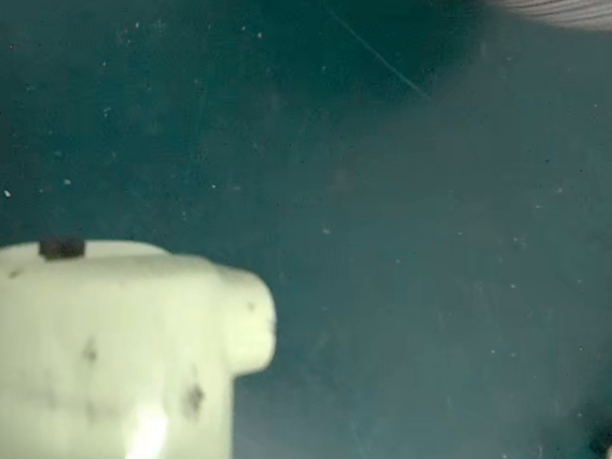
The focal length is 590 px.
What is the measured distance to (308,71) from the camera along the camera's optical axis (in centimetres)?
17.6

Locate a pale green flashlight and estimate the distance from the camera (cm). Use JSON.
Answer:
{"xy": [93, 418], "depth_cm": 6.3}

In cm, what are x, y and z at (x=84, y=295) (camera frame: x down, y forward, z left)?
(0.7, 6.4, 2.4)

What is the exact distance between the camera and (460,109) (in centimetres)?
20.3

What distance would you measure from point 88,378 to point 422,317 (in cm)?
13.6

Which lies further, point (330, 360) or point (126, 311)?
point (330, 360)

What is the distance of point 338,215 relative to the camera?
17.7cm

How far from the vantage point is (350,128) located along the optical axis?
7.15 inches

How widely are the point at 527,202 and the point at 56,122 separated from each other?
0.143 m

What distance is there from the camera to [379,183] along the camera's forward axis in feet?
0.608

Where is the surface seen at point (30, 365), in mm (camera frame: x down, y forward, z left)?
(15, 62, 30)

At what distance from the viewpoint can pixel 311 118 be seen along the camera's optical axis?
0.574 feet

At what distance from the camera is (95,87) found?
142 mm

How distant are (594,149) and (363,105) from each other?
0.082 m

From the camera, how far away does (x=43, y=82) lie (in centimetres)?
13.4

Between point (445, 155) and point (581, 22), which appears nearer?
point (581, 22)

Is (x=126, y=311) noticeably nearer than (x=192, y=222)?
Yes
